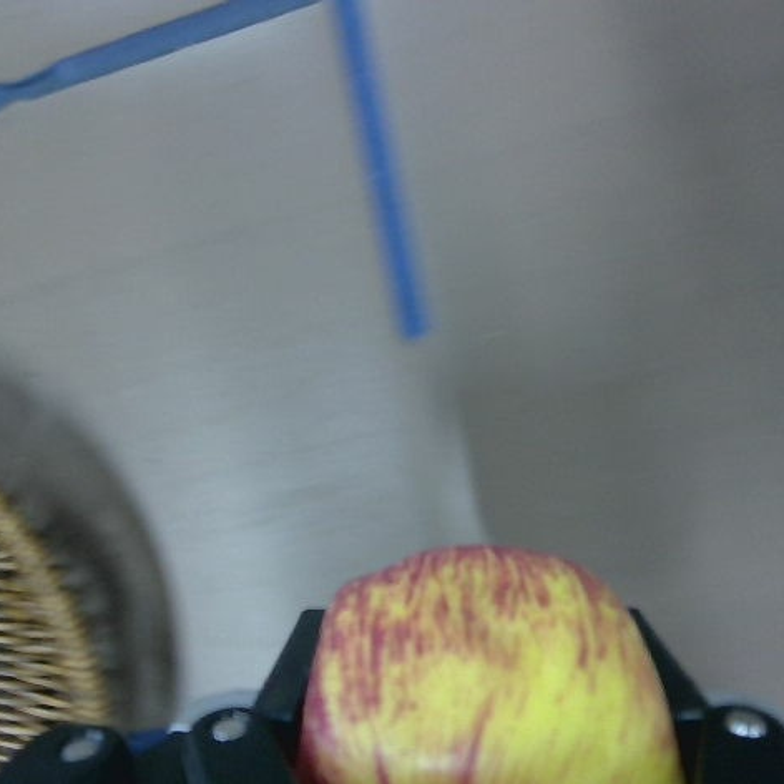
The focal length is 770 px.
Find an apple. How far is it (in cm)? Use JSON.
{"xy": [482, 671], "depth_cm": 10.4}
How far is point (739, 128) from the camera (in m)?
0.244
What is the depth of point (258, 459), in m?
0.272
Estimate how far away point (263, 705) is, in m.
0.119
